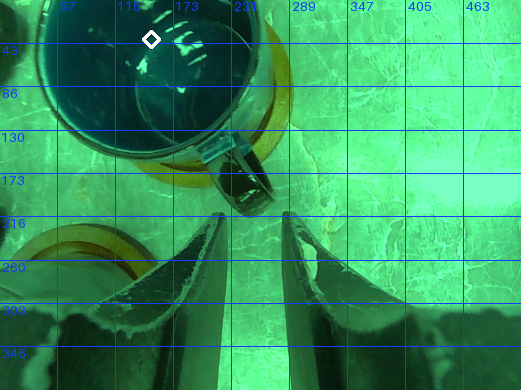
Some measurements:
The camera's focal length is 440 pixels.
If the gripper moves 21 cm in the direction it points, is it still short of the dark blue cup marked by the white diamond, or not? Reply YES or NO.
NO
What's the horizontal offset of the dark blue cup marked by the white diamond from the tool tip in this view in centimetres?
Estimate: 5.1 cm left.
